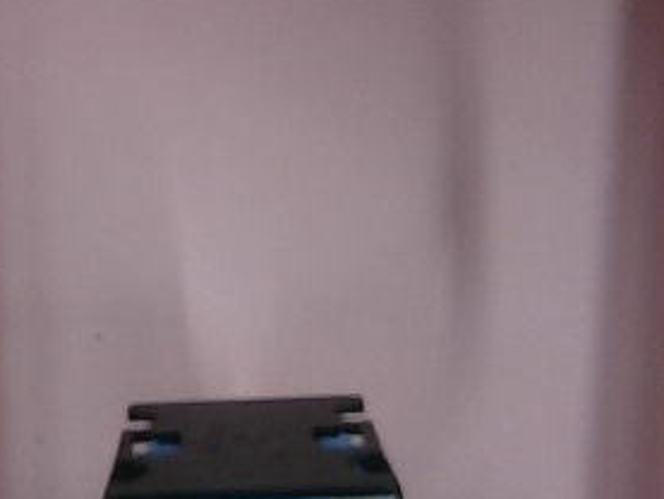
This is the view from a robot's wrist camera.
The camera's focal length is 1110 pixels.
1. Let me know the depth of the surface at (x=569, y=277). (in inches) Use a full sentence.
Looking through the camera, the surface at (x=569, y=277) is about 7.3 in away.
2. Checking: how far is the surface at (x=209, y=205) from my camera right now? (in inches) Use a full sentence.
The surface at (x=209, y=205) lies at roughly 6.9 in from the camera.
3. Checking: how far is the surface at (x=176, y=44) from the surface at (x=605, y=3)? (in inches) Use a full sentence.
The distance of the surface at (x=176, y=44) from the surface at (x=605, y=3) is about 2.6 in.
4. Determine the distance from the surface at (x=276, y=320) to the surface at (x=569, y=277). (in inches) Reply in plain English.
Straight-line distance, the surface at (x=276, y=320) to the surface at (x=569, y=277): 1.9 in.
